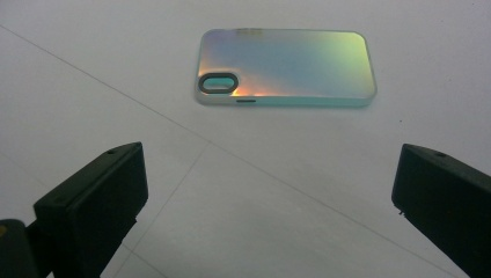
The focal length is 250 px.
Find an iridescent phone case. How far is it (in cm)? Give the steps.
Location: (286, 67)
Edges: (197, 66), (372, 69)
Span in the image = sqrt((372 - 197)^2 + (69 - 66)^2) = 175 px
Real span: about 14.8 cm
Distance from the camera = focal length * real span / span in the image = 250 * 14.8 / 175 = 21.1 cm
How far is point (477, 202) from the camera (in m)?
0.07
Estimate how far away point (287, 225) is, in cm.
17.0
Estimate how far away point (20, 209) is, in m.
0.18
